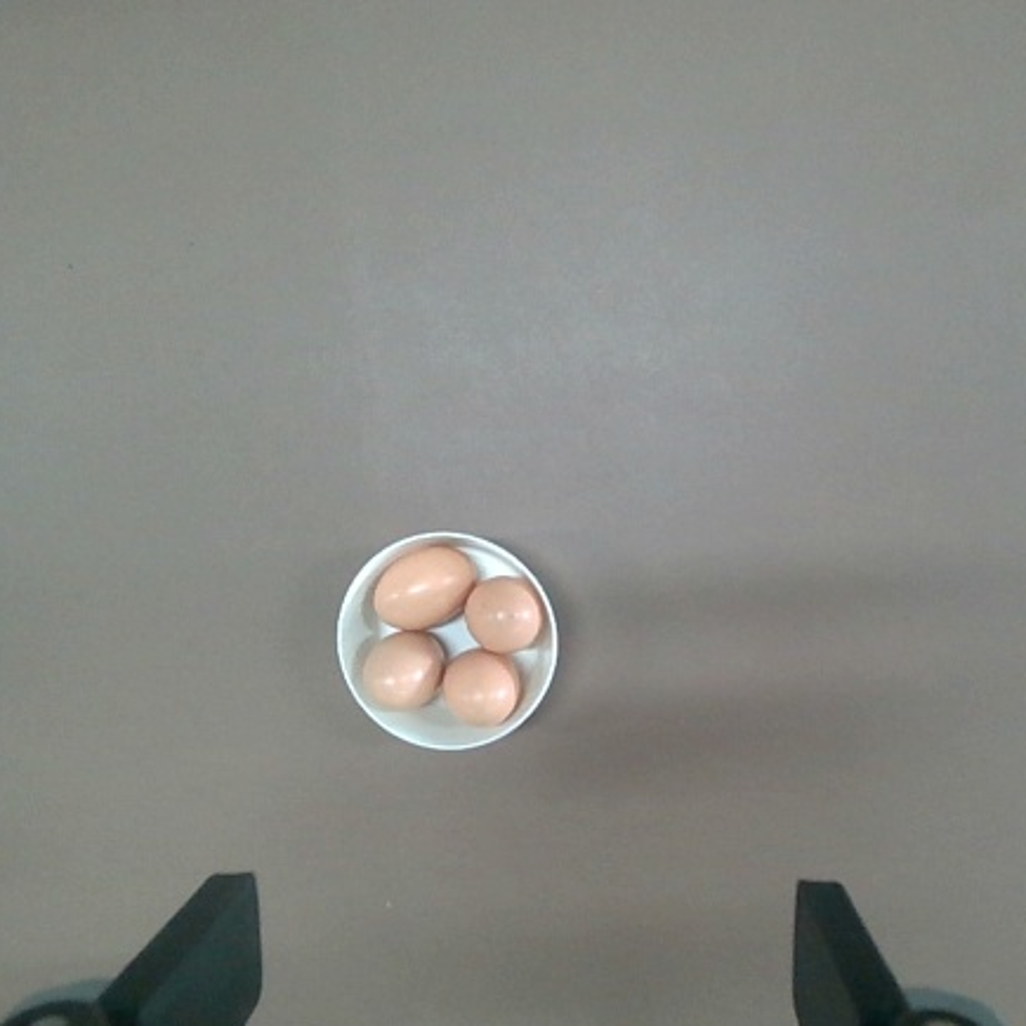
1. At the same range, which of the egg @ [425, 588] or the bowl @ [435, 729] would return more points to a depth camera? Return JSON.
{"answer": "the bowl"}
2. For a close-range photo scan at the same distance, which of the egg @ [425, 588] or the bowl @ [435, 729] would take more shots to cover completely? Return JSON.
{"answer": "the bowl"}
